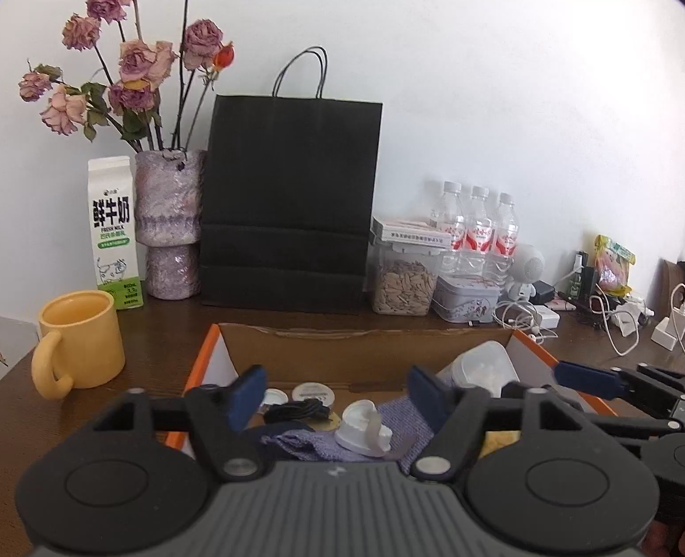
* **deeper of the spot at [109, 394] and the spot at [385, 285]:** the spot at [385, 285]
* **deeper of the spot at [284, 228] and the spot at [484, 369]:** the spot at [284, 228]
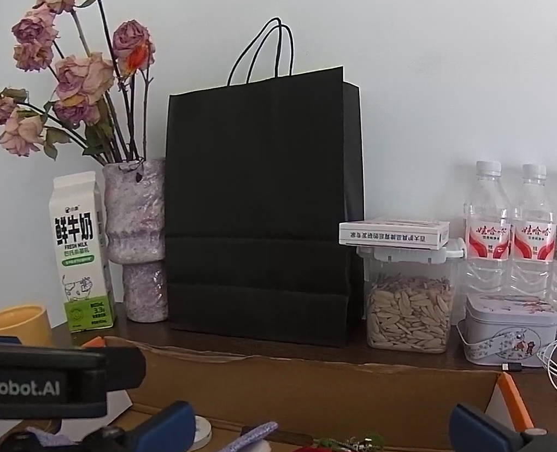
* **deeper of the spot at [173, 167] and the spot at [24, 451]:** the spot at [173, 167]
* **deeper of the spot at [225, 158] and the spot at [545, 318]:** the spot at [225, 158]
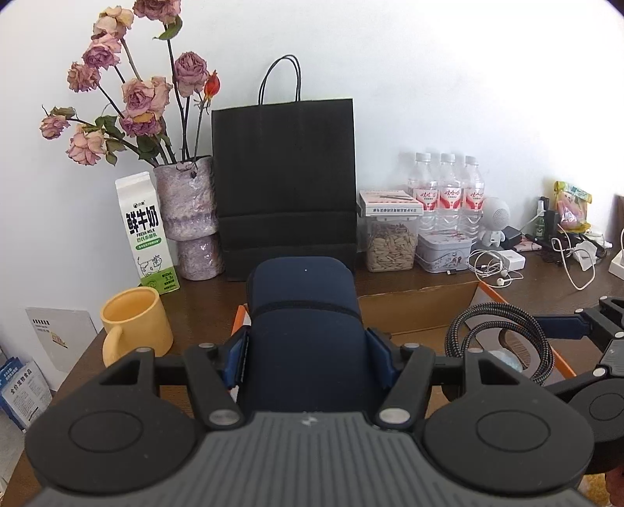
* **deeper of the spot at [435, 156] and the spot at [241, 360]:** the spot at [435, 156]
